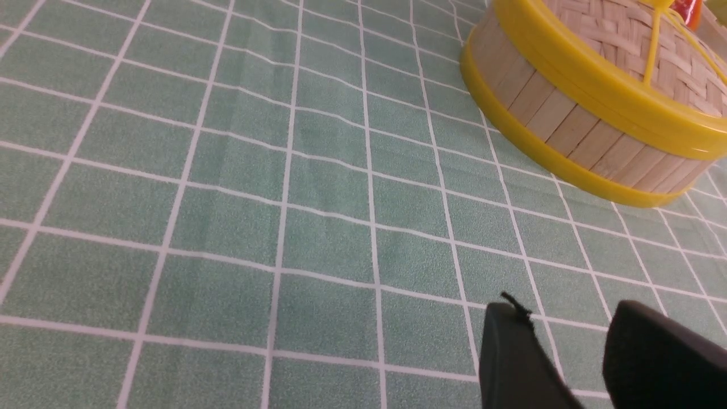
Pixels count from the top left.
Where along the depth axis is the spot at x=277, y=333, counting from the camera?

~20.7 cm.

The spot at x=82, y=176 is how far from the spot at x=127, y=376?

~9.3 cm.

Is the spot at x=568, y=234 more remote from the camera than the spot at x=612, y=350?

Yes.

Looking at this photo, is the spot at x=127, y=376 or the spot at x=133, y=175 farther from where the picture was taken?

The spot at x=133, y=175.

